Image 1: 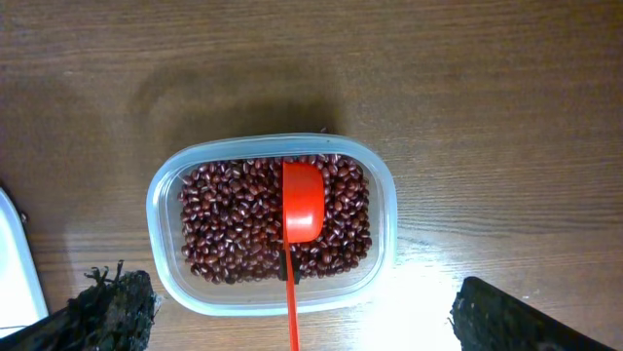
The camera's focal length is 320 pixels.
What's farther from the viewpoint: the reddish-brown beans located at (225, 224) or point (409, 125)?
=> point (409, 125)
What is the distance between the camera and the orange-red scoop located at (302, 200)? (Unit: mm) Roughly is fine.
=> 207
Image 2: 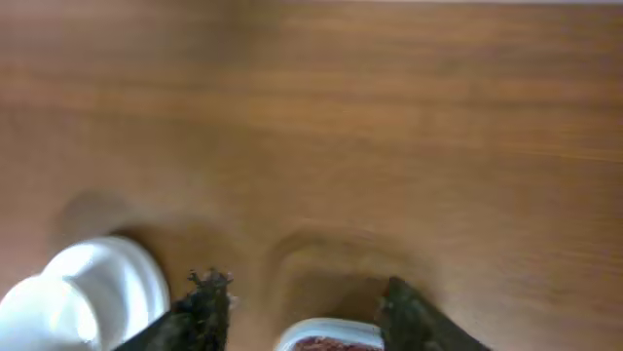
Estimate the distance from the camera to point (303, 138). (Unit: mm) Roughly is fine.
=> 339
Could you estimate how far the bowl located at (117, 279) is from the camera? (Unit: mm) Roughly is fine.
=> 324
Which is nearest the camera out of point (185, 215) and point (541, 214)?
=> point (541, 214)
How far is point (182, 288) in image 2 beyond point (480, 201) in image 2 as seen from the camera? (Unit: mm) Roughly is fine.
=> 54
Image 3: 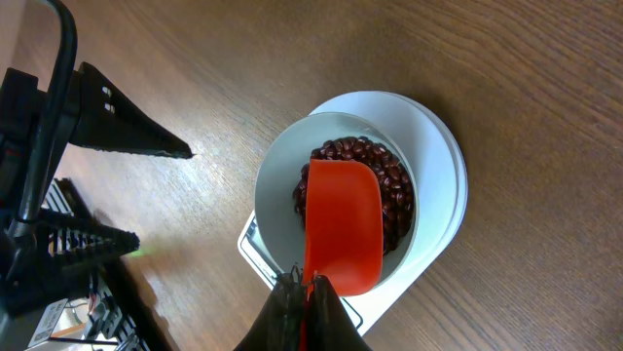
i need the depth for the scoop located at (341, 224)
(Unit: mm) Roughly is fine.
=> 116
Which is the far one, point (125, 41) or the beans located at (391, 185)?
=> point (125, 41)
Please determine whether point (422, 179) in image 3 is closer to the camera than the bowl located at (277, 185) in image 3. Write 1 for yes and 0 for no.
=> 1
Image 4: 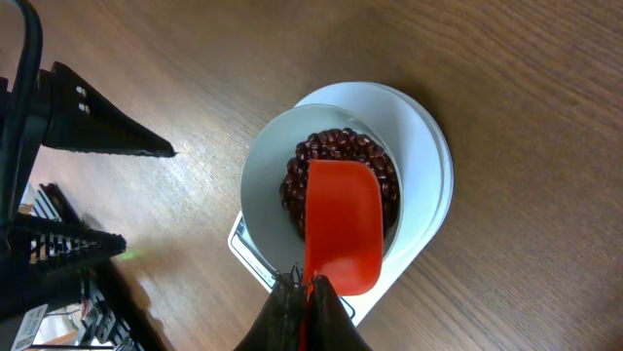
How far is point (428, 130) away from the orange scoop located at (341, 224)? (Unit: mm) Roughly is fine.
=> 129
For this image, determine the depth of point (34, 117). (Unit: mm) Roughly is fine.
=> 147
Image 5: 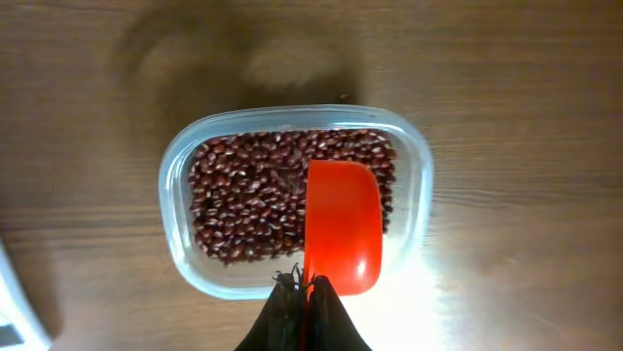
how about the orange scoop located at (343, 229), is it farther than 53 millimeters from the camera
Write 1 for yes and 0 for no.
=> 1
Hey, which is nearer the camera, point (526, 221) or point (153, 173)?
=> point (153, 173)
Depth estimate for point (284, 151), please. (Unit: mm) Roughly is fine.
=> 202
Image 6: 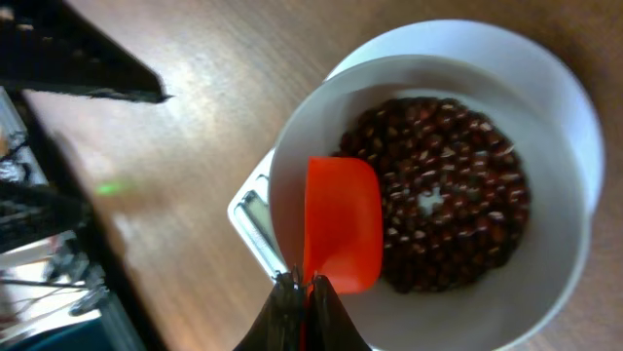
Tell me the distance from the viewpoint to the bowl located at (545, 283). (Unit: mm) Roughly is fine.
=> 106
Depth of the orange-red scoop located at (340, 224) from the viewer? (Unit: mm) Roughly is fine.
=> 118
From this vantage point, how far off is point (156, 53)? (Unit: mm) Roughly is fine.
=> 306
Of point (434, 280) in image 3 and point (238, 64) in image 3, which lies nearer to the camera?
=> point (434, 280) in image 3
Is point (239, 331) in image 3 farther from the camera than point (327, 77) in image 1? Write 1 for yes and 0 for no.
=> 1
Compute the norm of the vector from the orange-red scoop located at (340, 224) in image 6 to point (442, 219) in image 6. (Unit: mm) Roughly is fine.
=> 61
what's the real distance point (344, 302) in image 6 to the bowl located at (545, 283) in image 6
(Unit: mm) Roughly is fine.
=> 82
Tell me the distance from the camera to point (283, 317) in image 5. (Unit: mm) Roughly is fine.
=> 66
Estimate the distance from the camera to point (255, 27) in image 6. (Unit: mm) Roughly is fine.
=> 245
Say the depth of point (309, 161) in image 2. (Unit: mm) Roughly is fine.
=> 335
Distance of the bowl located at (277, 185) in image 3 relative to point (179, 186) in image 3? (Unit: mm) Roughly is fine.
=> 222
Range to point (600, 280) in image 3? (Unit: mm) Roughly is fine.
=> 202
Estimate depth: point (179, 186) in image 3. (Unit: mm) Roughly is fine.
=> 416
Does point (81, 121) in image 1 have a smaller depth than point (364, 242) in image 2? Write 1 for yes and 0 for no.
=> 1
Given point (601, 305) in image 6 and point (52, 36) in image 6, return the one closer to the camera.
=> point (52, 36) in image 6
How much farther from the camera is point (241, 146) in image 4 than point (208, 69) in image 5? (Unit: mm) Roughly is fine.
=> 122
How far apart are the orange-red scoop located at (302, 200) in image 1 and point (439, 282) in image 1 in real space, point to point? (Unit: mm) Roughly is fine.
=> 178
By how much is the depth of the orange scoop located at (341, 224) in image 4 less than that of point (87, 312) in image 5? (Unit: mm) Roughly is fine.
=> 156
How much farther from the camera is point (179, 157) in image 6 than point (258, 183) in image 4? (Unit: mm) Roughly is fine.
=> 67
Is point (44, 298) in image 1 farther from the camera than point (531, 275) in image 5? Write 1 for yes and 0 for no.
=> 0
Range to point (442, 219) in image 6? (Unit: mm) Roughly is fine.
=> 150
